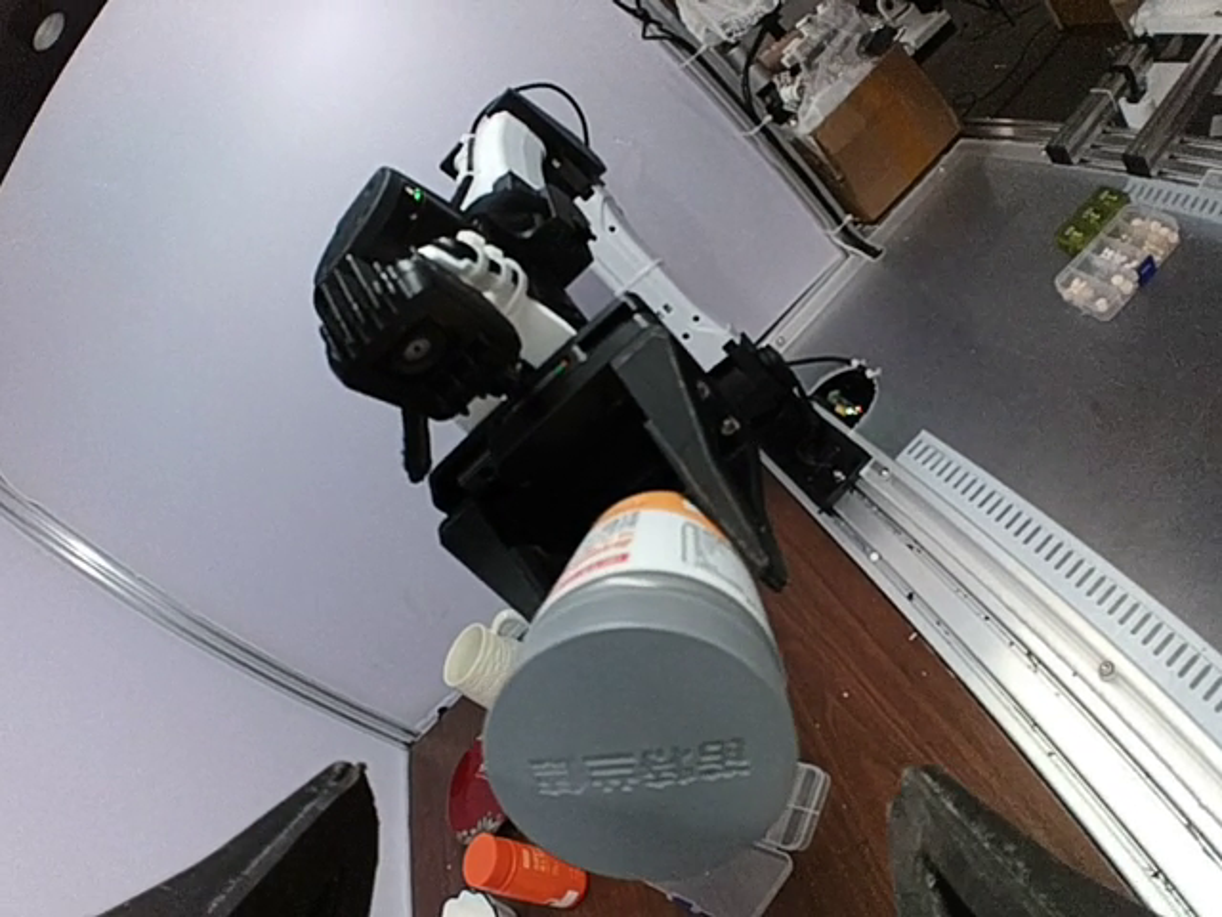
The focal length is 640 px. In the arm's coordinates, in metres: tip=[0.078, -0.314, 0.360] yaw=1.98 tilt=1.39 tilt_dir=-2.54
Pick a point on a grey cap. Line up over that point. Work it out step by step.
Grey cap: at (642, 746)
Going straight down, the gripper lands at: (635, 812)
Error right in the image ≈ 0.008 m
Error up in the image ≈ 0.008 m
Image right, in the arm's axes = (cos(yaw), sin(yaw)) = (cos(1.98), sin(1.98)) = (-0.398, 0.917)
Image up, in the arm's axes = (-sin(yaw), cos(yaw)) = (-0.917, -0.398)
Move = error right × image right + error up × image up = 0.008 × (-0.398, 0.917) + 0.008 × (-0.917, -0.398) = (-0.011, 0.004) m
Goal = tip + move = (0.078, -0.314) + (-0.011, 0.004) = (0.067, -0.310) m
Length of the move = √((-0.011)² + 0.004²) = 0.012 m
Already lined up (within 0.02 m)? 0.012 < 0.02, so yes
